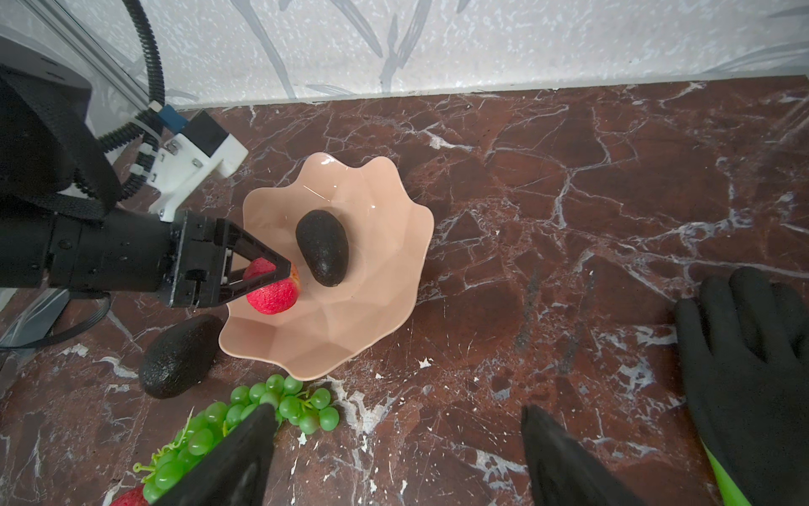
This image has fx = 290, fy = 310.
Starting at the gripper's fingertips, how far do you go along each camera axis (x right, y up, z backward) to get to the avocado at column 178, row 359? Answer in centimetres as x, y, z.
-22.8, -5.4, -20.9
